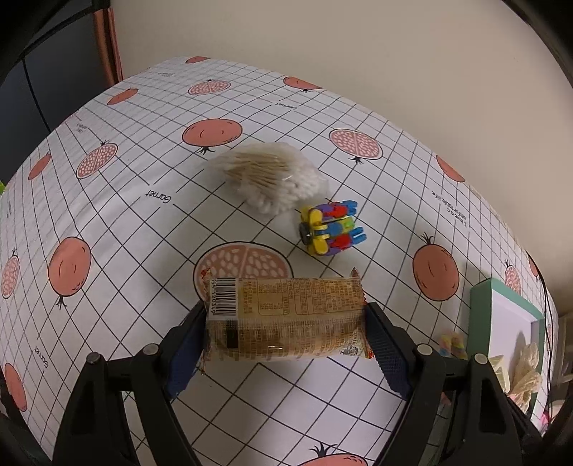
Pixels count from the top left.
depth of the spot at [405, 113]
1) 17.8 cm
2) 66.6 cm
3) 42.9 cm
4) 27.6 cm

4

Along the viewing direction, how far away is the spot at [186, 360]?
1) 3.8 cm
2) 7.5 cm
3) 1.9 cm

2

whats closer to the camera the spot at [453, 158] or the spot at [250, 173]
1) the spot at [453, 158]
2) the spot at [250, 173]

2

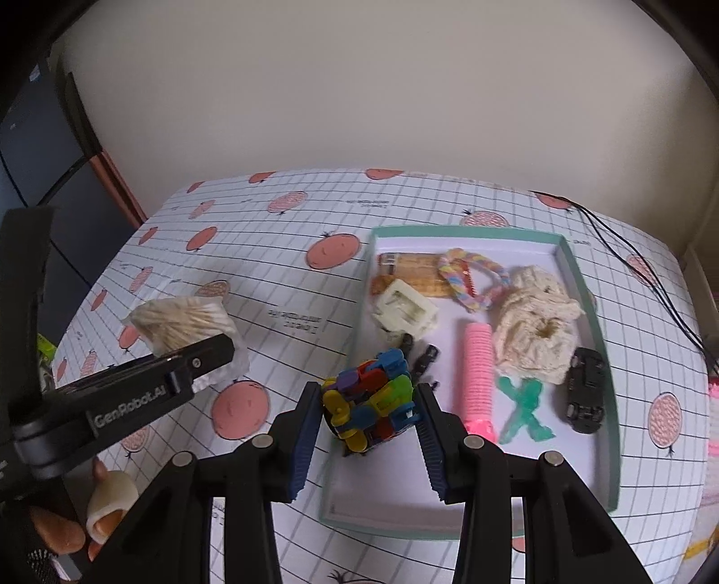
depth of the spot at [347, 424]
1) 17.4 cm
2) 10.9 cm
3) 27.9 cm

2

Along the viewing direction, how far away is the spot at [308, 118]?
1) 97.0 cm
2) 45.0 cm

2

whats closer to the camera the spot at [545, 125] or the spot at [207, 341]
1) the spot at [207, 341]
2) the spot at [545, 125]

1

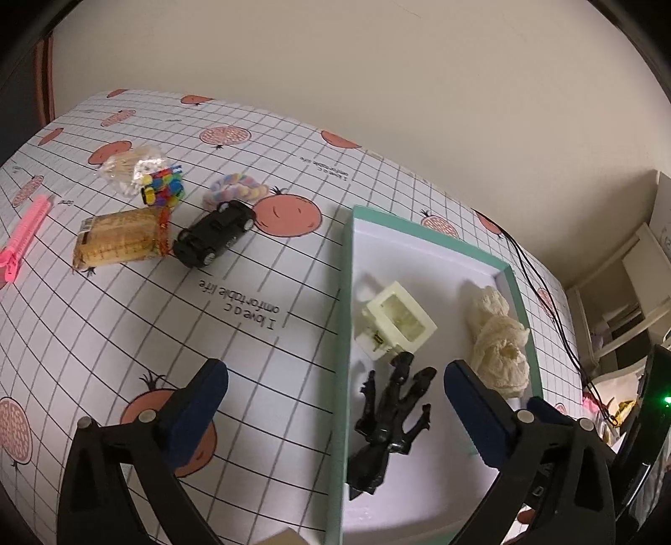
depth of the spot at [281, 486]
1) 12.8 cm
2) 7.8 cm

1

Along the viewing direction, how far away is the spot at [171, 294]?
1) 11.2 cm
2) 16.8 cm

2

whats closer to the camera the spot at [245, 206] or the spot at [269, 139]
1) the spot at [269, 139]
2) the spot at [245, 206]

2

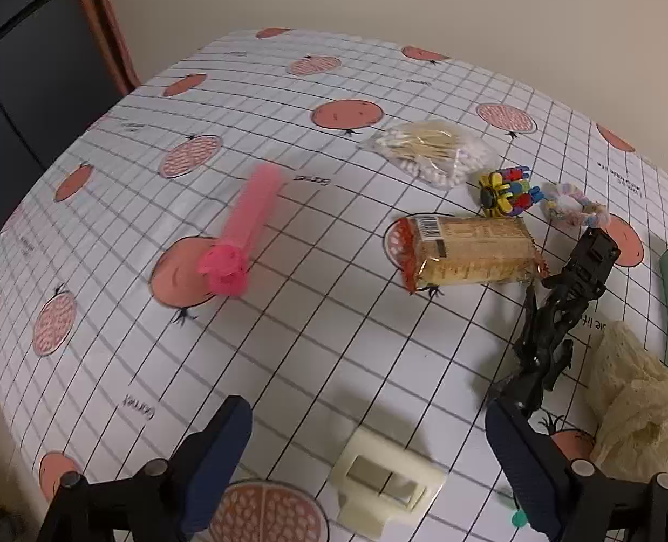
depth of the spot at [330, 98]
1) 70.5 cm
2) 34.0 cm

2

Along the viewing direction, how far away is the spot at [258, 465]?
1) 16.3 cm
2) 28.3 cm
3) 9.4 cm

1

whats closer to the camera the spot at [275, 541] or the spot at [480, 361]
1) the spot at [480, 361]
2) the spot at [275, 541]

2

